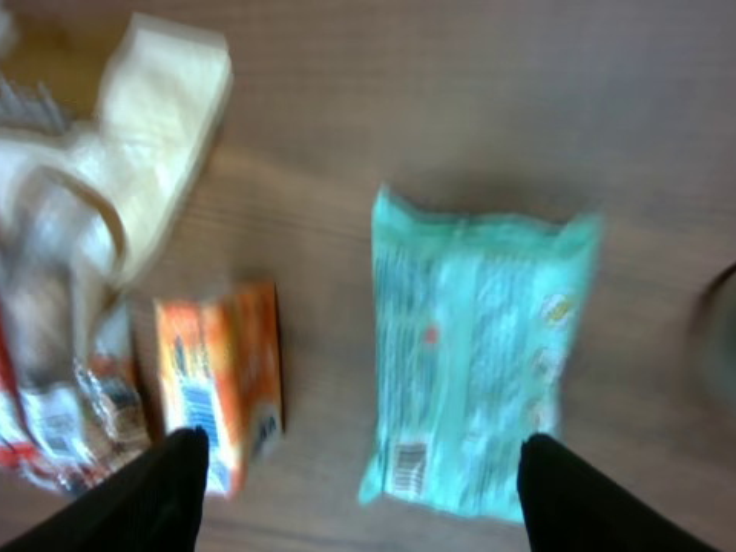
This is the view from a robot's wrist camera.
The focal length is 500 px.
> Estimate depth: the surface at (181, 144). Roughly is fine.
8 inches
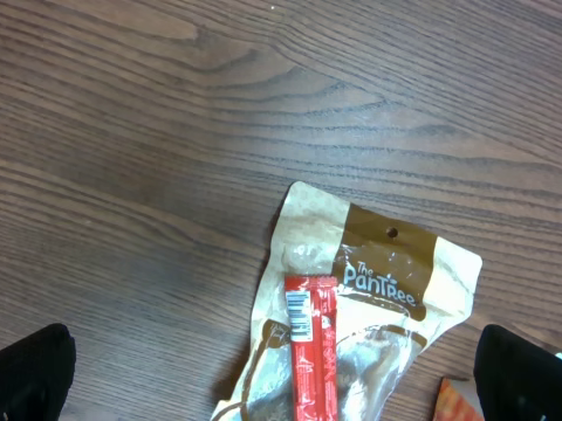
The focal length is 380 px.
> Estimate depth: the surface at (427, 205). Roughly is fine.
11 inches
